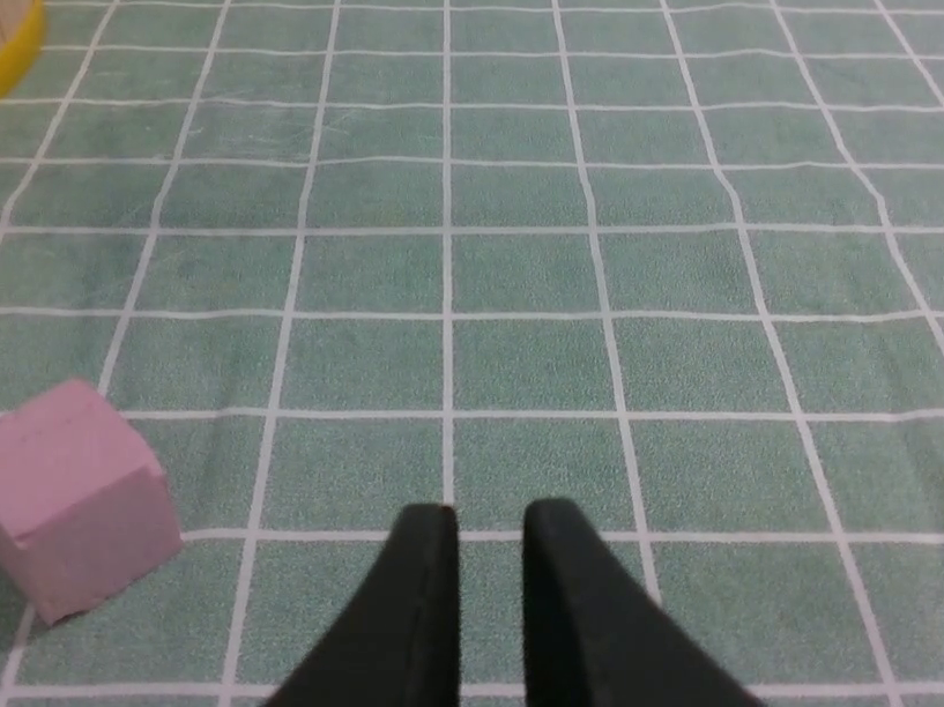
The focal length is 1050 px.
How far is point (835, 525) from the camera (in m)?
0.23
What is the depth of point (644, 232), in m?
0.31
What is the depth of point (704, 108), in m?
0.36
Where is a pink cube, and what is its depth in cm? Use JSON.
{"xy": [60, 479], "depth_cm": 19.6}
